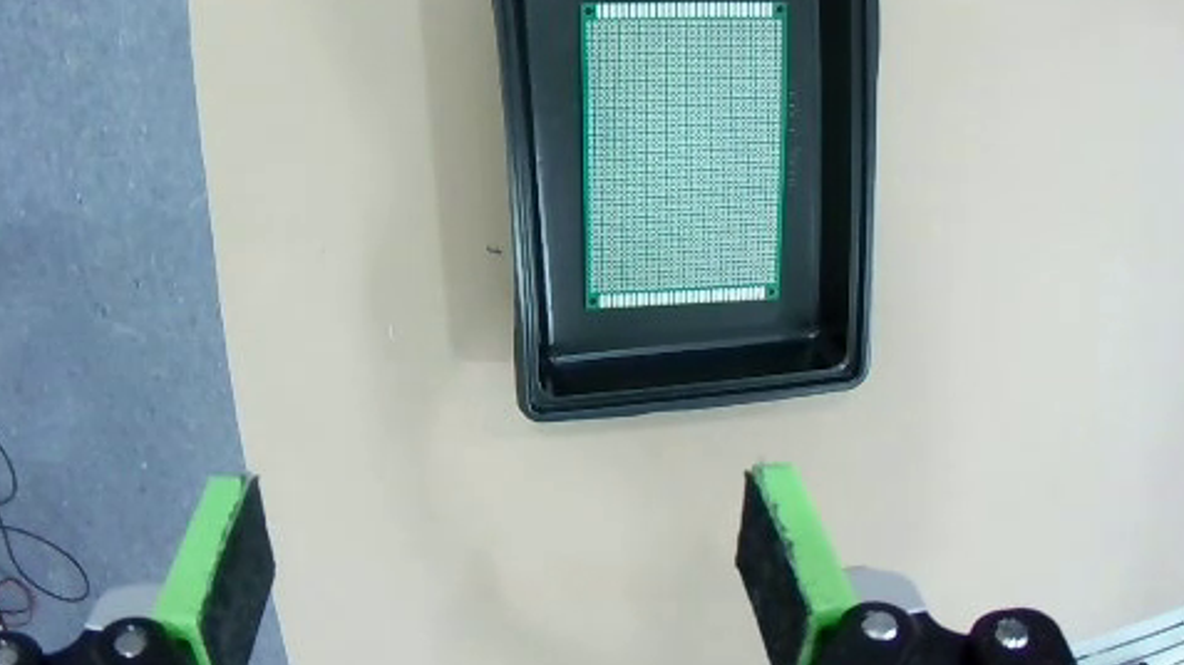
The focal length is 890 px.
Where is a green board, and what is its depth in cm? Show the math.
Pixel: (683, 78)
Edges: (683, 4), (688, 304)
Size in pixels = sqrt((688 - 683)^2 + (304 - 4)^2) = 300 px
Physical size ≈ 11.8 cm
Distance = focal length * physical size / size in pixels = 890 * 11.8 / 300 = 35.0 cm
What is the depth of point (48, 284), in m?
1.279
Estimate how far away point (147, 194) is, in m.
1.242
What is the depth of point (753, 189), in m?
0.342
